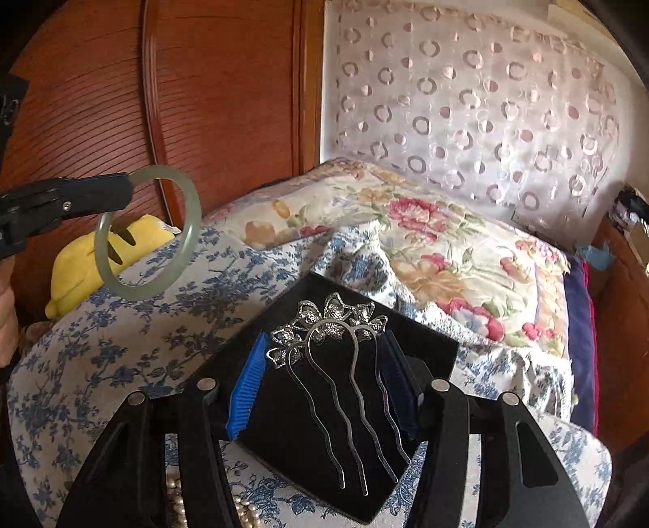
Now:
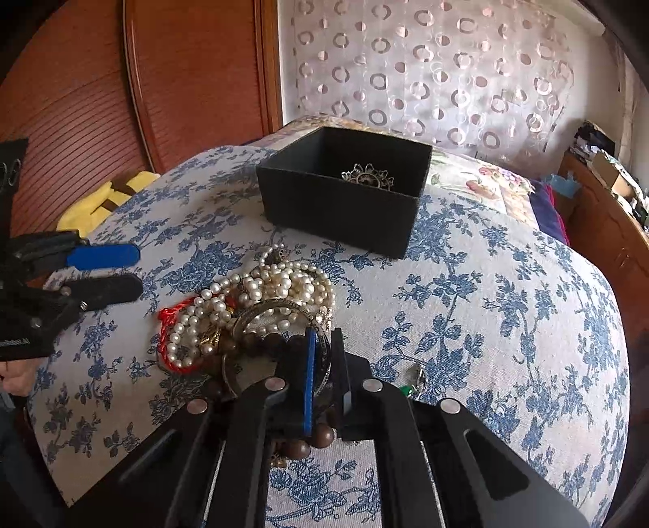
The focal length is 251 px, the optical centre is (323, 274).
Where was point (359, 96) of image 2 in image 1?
[400, 139]
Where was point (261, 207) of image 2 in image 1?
hidden
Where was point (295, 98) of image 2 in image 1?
[334, 133]
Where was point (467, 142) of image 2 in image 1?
[506, 201]
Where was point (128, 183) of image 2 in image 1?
[129, 227]
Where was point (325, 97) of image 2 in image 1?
[365, 135]
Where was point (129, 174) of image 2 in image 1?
[132, 215]
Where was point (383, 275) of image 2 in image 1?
[319, 522]
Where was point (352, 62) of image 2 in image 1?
[395, 101]
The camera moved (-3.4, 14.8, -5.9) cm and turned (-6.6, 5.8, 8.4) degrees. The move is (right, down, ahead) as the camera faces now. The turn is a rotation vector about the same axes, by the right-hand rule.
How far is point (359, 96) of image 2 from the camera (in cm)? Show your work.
Match in image 1: (400, 139)
Lens distortion: too large to triangulate
Depth ≈ 164.0 cm
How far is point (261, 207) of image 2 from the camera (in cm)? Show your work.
Match in image 1: hidden, so can't triangulate
Depth ≈ 24.1 cm
